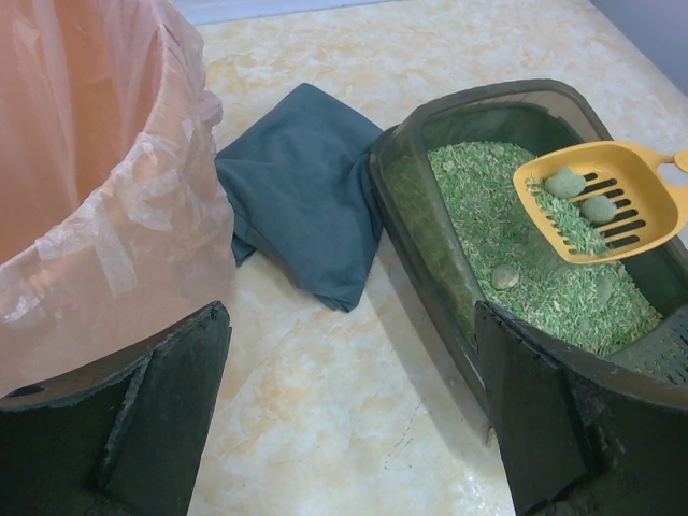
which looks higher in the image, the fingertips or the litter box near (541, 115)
the litter box near (541, 115)
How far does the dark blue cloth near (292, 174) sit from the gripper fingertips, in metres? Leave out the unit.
0.287
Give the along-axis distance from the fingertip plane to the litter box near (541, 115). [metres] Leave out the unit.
0.342
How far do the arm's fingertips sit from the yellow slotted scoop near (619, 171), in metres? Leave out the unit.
0.317
